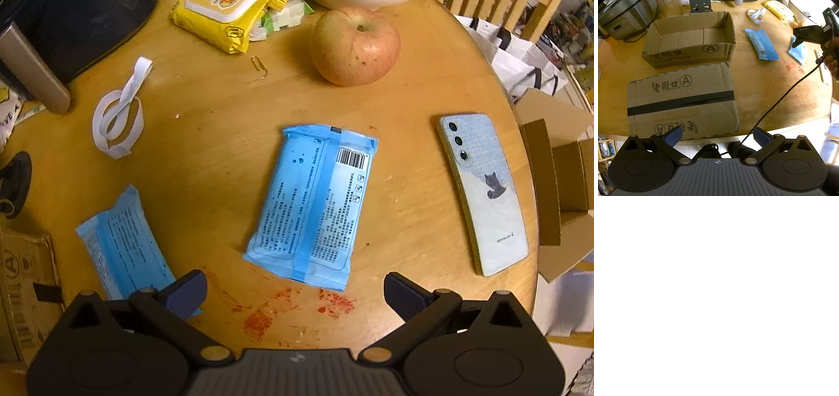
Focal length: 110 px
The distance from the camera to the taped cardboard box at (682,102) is 190 mm.
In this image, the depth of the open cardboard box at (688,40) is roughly 296 mm.
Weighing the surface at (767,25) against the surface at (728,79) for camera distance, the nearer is the surface at (728,79).
